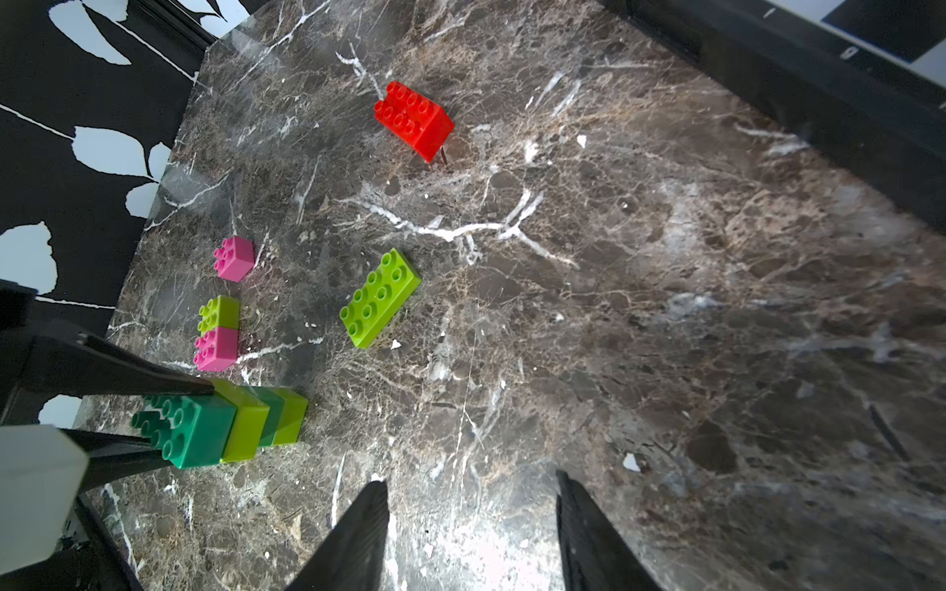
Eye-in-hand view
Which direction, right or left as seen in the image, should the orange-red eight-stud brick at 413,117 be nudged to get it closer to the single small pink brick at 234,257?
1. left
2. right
1.
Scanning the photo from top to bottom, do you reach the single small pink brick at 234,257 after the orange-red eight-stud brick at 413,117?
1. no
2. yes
2.
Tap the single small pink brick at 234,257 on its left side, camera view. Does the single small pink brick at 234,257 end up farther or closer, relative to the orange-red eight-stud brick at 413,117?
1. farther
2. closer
2.
